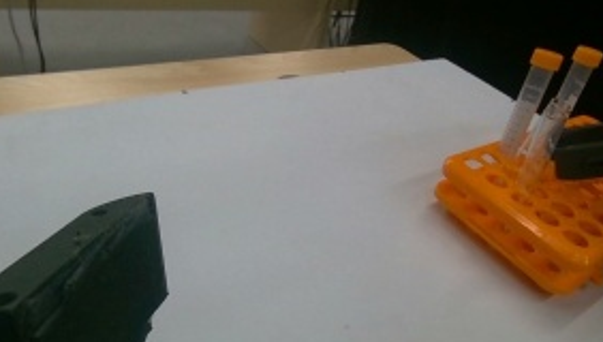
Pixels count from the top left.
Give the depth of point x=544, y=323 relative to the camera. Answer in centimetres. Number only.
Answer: 28.9
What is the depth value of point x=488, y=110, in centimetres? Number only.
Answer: 55.1
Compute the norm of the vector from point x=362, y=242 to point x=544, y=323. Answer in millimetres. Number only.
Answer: 133
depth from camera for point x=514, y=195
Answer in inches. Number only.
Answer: 12.7
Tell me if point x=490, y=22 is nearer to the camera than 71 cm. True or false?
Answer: false
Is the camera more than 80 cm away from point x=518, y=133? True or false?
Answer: false
